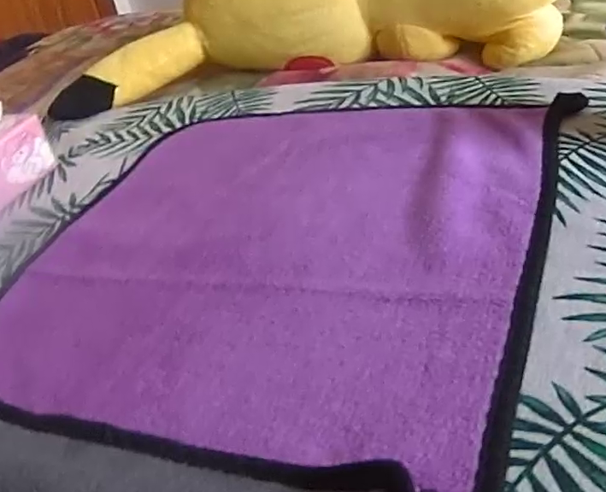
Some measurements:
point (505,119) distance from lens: 14.1 in
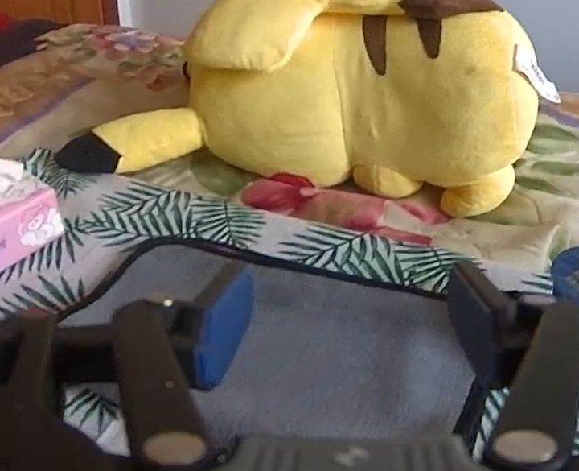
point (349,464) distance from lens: 2.3 in
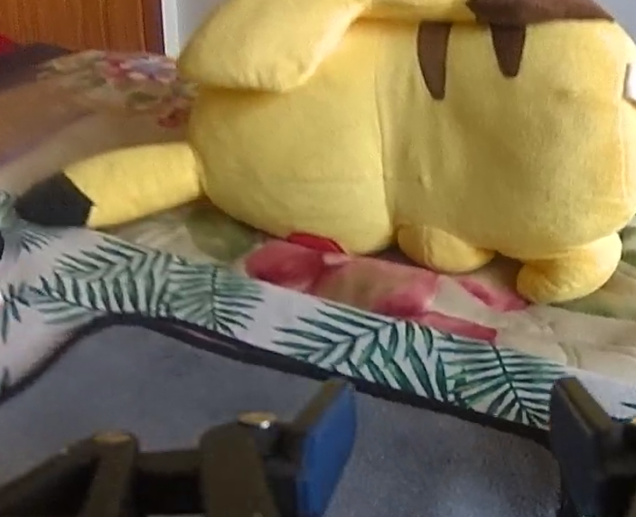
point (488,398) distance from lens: 13.6 in
